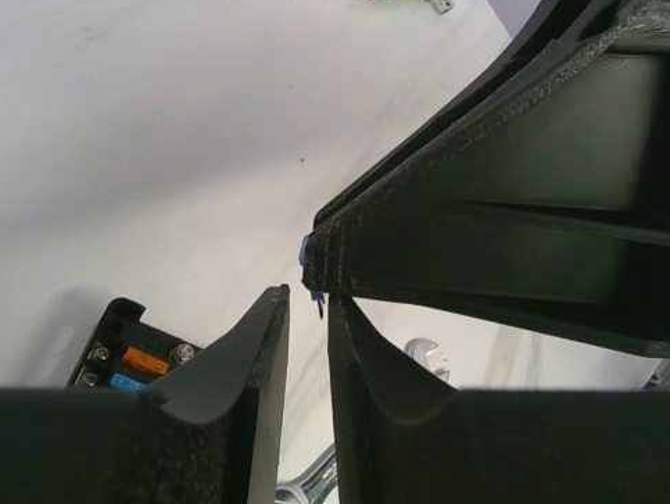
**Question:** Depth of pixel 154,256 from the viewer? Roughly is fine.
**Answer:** 11 inches

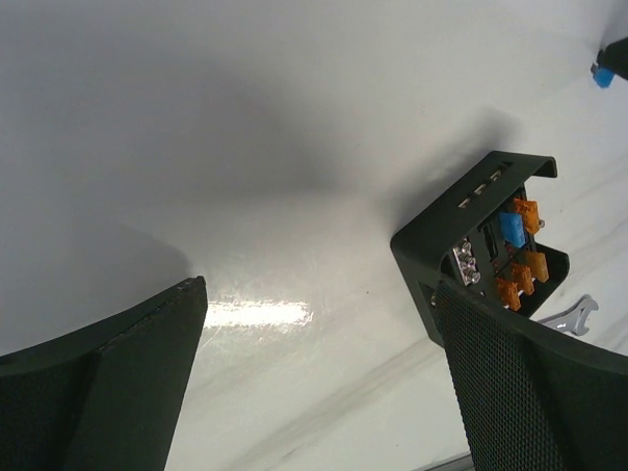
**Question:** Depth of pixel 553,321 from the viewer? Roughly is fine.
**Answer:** 12 inches

